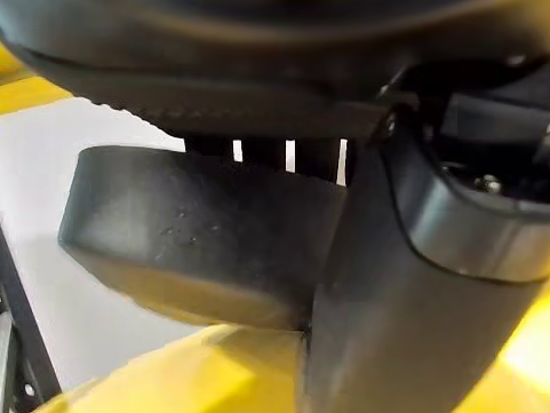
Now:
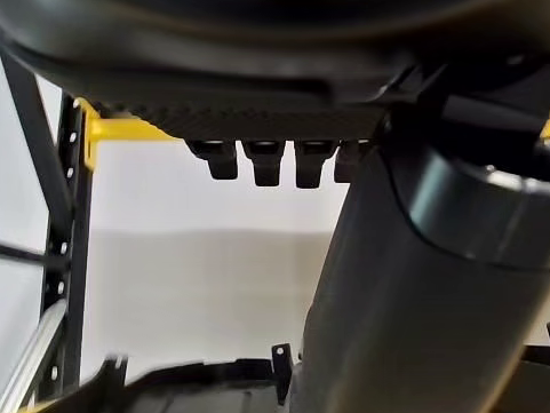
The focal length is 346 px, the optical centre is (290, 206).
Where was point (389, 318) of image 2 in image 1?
on the gripper
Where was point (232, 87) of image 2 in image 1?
on the gripper
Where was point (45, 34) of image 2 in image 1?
on the gripper
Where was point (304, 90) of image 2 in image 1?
on the gripper
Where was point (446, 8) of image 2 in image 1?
on the gripper
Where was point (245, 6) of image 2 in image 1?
on the gripper
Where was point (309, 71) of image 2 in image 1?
on the gripper
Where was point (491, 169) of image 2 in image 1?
on the gripper
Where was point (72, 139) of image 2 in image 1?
out of view
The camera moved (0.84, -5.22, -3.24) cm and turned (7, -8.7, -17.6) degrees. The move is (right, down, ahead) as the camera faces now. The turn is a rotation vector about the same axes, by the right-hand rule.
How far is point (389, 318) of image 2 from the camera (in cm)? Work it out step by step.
Match in image 1: it moves with the camera, so can't triangulate
Estimated depth ≈ 6.5 cm
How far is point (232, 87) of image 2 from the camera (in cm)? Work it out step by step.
Match in image 1: it moves with the camera, so can't triangulate
Estimated depth ≈ 6.1 cm
